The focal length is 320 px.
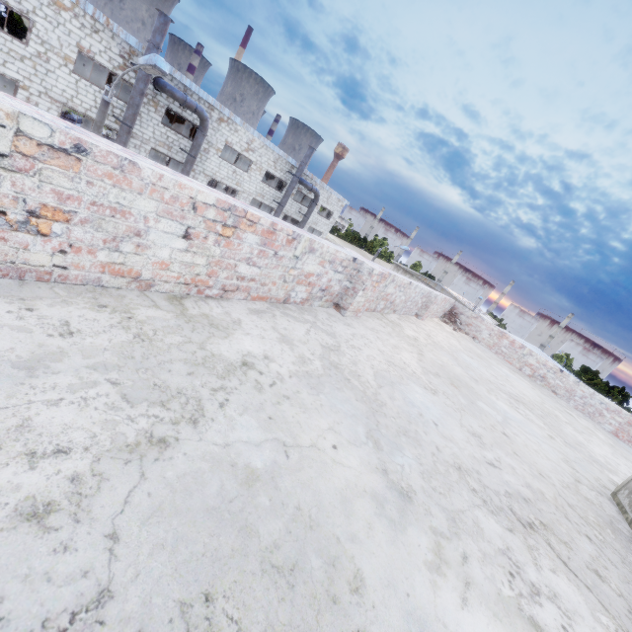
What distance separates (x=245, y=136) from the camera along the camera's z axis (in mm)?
23266

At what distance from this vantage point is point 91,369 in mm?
1412

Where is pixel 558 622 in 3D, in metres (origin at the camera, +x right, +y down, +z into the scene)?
(1.25, 1.58, 1.63)

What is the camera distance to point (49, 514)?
908 mm

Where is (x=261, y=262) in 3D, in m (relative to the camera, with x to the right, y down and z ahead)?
(-0.50, -0.49, 2.89)

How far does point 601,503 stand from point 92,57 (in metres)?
23.5

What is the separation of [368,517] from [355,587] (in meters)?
0.35

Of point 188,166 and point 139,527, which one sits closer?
point 139,527

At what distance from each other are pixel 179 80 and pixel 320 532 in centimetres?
2357

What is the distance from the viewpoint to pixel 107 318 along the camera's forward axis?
1.76m

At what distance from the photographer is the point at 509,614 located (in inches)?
59.1

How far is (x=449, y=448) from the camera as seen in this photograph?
8.84ft

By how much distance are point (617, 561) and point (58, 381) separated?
4.13 meters

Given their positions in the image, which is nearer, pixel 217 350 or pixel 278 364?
pixel 217 350

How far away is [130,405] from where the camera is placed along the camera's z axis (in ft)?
4.48

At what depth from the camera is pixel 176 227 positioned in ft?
6.87

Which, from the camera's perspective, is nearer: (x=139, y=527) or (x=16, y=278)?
(x=139, y=527)

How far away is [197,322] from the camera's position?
2246 millimetres

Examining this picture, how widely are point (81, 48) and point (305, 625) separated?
2232 cm

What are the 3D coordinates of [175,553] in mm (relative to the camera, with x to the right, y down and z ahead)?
(-442, 745, 992)

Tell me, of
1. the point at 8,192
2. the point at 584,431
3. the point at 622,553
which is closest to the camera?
the point at 8,192

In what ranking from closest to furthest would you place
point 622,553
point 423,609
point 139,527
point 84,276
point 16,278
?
point 139,527 < point 423,609 < point 16,278 < point 84,276 < point 622,553

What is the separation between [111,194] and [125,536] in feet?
5.30
